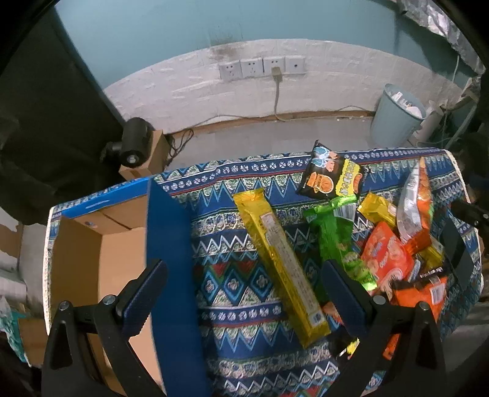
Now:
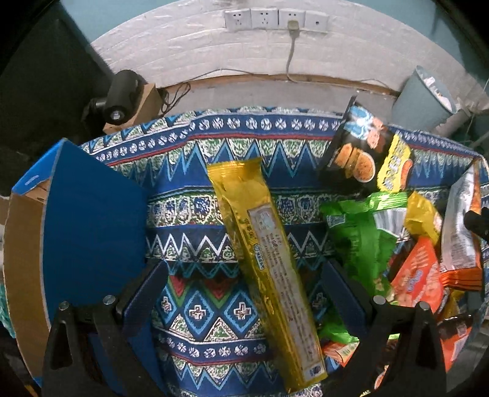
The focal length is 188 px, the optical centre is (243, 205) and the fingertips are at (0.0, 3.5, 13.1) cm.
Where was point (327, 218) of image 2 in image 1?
[306, 218]
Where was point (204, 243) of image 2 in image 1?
[234, 240]
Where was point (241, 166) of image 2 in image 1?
[252, 193]
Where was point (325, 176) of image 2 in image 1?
[303, 193]
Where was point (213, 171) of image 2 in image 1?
[235, 197]
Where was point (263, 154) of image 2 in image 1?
[264, 186]
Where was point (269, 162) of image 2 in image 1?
[268, 190]
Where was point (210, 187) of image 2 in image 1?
[235, 208]
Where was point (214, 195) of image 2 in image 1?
[238, 212]
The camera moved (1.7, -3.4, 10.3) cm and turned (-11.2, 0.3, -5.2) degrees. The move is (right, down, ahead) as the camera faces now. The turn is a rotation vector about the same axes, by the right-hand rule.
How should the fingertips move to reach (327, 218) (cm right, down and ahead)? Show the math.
Same point in image 1: (306, 218)
Lens distortion: small
With the camera's turn undone = (306, 218) rotated by (11.2, -0.3, 5.2) degrees = (305, 187)
Disparity in y = 187 - 218 = -31 px
Pixels from centre = 187 - 205 = -18 px
Depth = (focal length * move down - pixels from centre * move ahead) / disparity = (188 * (-3.4) - (-18) * 10.3) / (-31) = (-639.2 - (-185.4)) / (-31) = -453.8 / (-31) = 14.6 cm
Right of the camera ~ 7.1 cm
Down from the camera ~ 1.1 cm
From the fingertips = (right, down, depth) - fingertips = (7.1, 1.1, 14.6) - (0.0, 3.5, 13.1) = (7.1, -2.4, 1.5) cm
Would the fingertips close on that exact spot? no
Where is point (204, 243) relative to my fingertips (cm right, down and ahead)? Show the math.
Same point in image 1: (234, 240)
Lens distortion: small
With the camera's turn undone = (234, 240) rotated by (11.2, -0.3, 5.2) degrees = (232, 202)
Disparity in y = 202 - 243 = -41 px
Pixels from centre = 202 - 205 = -3 px
Depth = (focal length * move down - pixels from centre * move ahead) / disparity = (188 * (-3.4) - (-3) * 10.3) / (-41) = (-639.2 - (-30.9)) / (-41) = -608.3 / (-41) = 14.8 cm
Right of the camera ~ -3.2 cm
Down from the camera ~ 3.1 cm
From the fingertips = (right, down, depth) - fingertips = (-3.2, 3.1, 14.8) - (0.0, 3.5, 13.1) = (-3.2, -0.4, 1.7) cm
Would the fingertips close on that exact spot? no
